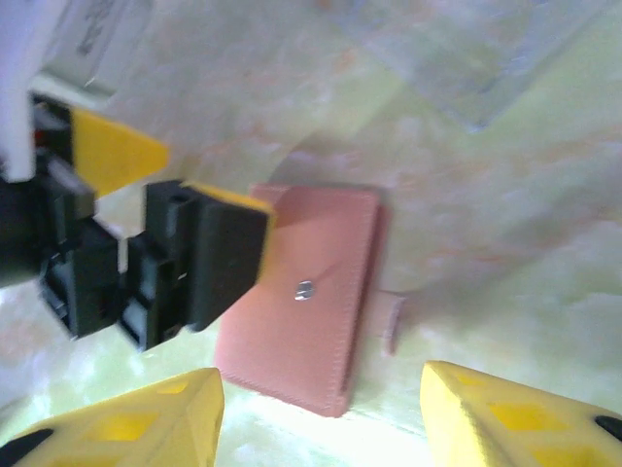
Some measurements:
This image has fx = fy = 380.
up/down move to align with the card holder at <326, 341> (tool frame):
5.0 cm down
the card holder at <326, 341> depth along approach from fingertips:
7.3 cm
